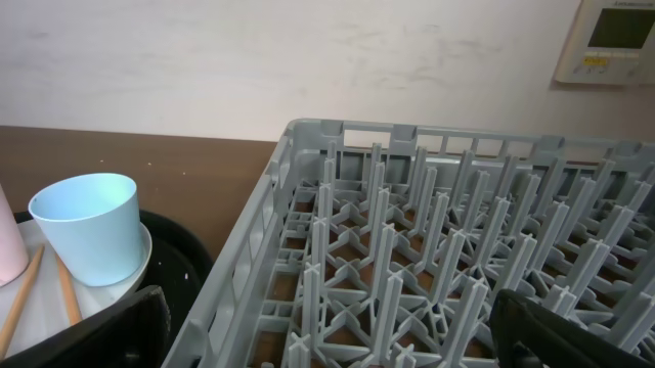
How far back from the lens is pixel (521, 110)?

Measured from the camera, pixel (521, 110) is 57.5 centimetres away.

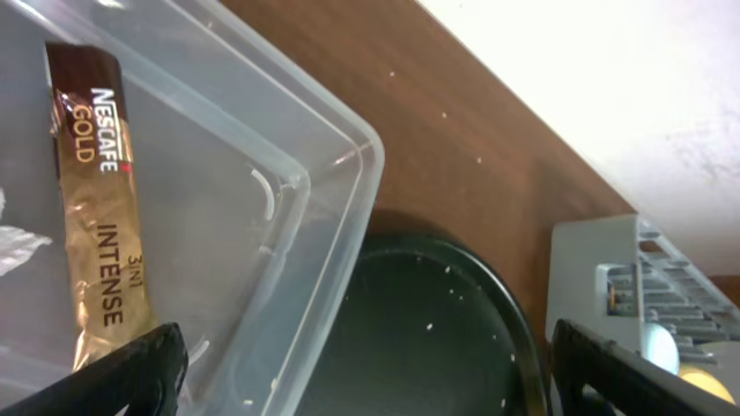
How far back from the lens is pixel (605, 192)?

Measured from the camera, pixel (605, 192) is 65.2 centimetres away.

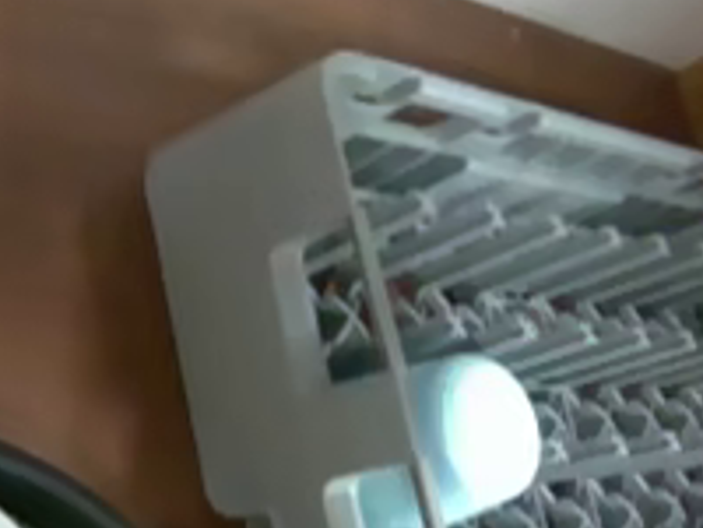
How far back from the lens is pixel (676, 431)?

Measured from the camera, pixel (676, 431) is 72.9 centimetres away.

